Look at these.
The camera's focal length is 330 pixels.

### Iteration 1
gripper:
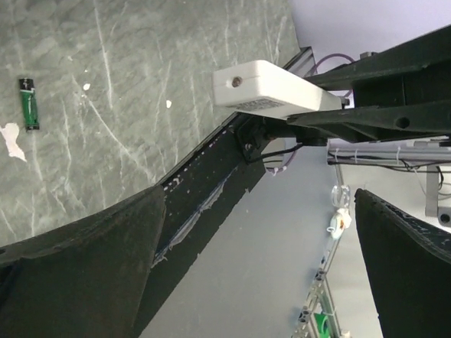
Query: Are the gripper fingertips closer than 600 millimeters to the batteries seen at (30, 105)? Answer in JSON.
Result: {"value": true}

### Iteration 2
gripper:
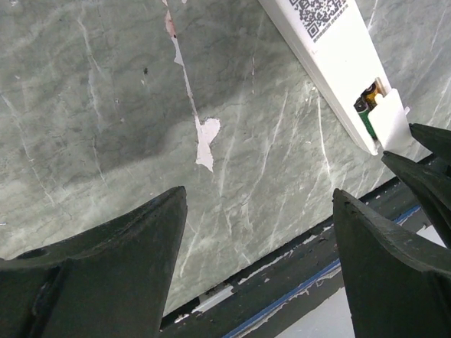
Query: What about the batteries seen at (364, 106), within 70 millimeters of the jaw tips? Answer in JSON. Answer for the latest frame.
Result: {"value": false}
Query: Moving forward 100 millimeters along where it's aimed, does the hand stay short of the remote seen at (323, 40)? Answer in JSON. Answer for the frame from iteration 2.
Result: {"value": false}
